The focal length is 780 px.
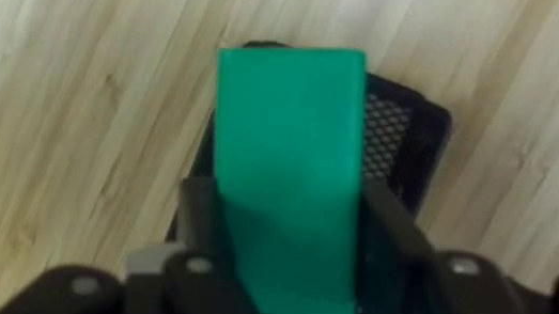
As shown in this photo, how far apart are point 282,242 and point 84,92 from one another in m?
0.140

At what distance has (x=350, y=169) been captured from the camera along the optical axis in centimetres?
16.0

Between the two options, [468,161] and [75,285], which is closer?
[75,285]

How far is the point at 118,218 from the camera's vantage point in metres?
0.280

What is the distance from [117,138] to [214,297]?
0.168m

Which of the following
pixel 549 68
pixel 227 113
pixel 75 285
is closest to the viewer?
pixel 75 285

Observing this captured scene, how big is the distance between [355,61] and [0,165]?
172 millimetres

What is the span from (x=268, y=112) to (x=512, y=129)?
0.425ft

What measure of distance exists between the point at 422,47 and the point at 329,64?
114mm

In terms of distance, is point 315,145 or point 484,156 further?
point 484,156

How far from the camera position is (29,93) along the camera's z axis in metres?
0.277

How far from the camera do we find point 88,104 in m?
0.276

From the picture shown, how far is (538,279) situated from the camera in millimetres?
269

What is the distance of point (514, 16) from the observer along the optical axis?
26.0 cm

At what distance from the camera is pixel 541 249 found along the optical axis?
26.8 centimetres

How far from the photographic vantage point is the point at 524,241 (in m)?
0.268

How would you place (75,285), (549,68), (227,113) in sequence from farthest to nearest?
(549,68), (227,113), (75,285)

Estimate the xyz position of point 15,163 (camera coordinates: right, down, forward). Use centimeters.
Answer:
(-9.8, 0.3, 28.1)

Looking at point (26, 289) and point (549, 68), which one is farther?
point (549, 68)

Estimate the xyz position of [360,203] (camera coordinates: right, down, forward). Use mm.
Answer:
(16, 10, 168)

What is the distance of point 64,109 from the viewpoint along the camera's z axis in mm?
277

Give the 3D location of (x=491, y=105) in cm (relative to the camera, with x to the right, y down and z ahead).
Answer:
(6.6, -1.7, 26.4)

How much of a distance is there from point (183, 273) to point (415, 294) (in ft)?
0.137
